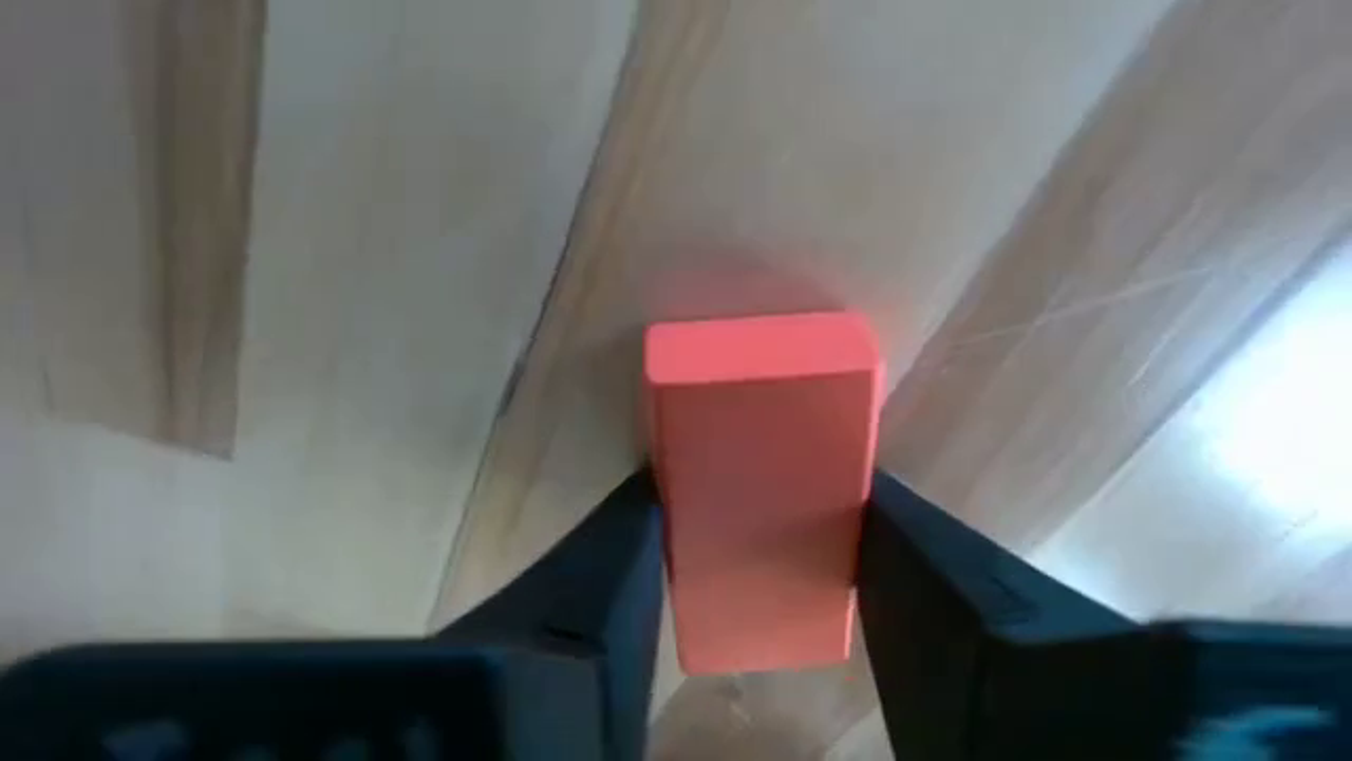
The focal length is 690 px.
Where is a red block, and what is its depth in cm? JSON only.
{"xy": [763, 381], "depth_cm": 8.2}
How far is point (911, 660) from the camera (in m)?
0.08
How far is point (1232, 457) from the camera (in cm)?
10.8
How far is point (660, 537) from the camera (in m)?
0.09
